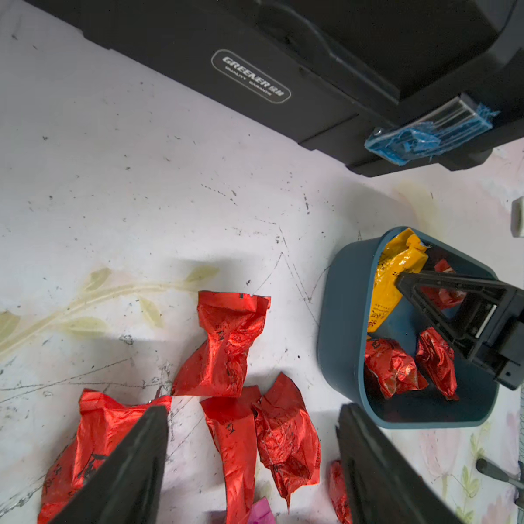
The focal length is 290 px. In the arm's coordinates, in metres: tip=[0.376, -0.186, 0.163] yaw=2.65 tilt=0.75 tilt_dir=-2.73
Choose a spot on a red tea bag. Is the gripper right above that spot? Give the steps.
Red tea bag: at (231, 313)
Where the gripper would land: (156, 345)
Gap right in the image ≈ 0.042 m
Gap up in the image ≈ 0.024 m
Image right, in the arm's axes = (cos(yaw), sin(yaw)) = (cos(2.65), sin(2.65)) = (-0.882, 0.472)
Image up, in the arm's axes = (-sin(yaw), cos(yaw)) = (-0.472, -0.882)
Move = gap right * image right + gap up * image up = 0.042 * (-0.882, 0.472) + 0.024 * (-0.472, -0.882) = (-0.048, -0.001) m
New position = tip + move = (0.376, -0.186) + (-0.048, -0.001) = (0.328, -0.187) m
Distance to move = sqrt((-0.048)^2 + (-0.001)^2) = 0.048 m
Lined up (within 0.02 m)? 0.048 >= 0.02, so no
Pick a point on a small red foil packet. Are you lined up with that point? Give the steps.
Small red foil packet: at (391, 364)
Where the gripper would land: (156, 345)
Gap right in the image ≈ 0.219 m
Gap up in the image ≈ -0.032 m
Image right, in the arm's axes = (cos(yaw), sin(yaw)) = (cos(2.65), sin(2.65)) = (-0.882, 0.472)
Image up, in the arm's axes = (-sin(yaw), cos(yaw)) = (-0.472, -0.882)
Move = gap right * image right + gap up * image up = 0.219 * (-0.882, 0.472) + (-0.032) * (-0.472, -0.882) = (-0.178, 0.132) m
New position = tip + move = (0.376, -0.186) + (-0.178, 0.132) = (0.198, -0.054) m
Distance to move = sqrt((-0.178)^2 + 0.132^2) = 0.222 m
Lined up (within 0.02 m)? 0.222 >= 0.02, so no
